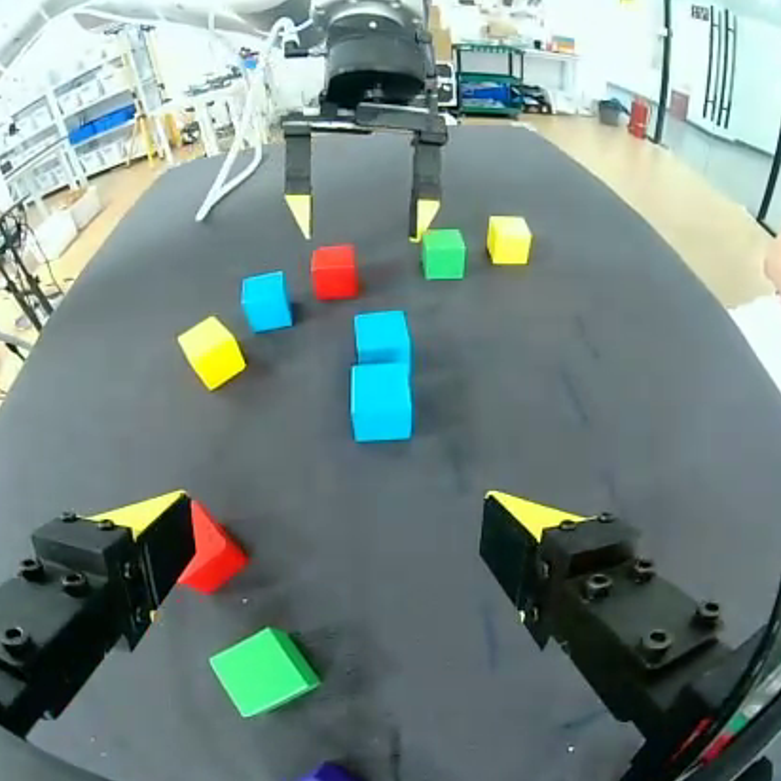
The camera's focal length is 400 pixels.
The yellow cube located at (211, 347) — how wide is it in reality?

The yellow cube located at (211, 347) is approximately 32 millimetres in width.

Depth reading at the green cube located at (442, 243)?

The photo places the green cube located at (442, 243) at a depth of 289 millimetres.

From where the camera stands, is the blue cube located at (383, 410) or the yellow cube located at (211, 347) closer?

Between the blue cube located at (383, 410) and the yellow cube located at (211, 347), the lens is nearest to the blue cube.

